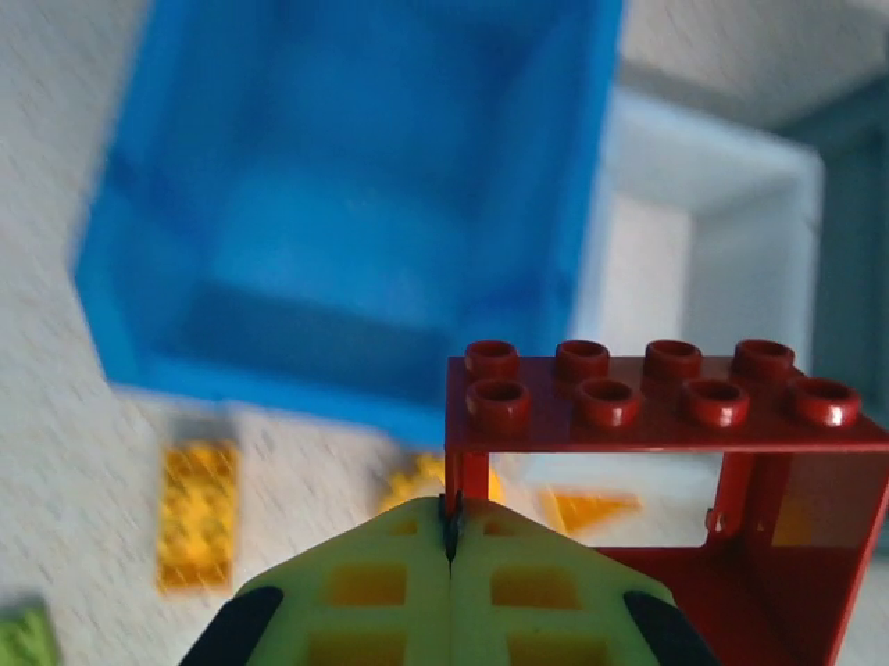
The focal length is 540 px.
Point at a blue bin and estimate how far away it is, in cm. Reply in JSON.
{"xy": [343, 194], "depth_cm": 27.8}
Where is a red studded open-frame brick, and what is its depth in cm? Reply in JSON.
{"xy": [767, 590], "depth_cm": 10.9}
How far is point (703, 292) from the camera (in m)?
0.308
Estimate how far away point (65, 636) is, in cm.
23.6
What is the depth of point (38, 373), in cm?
24.0
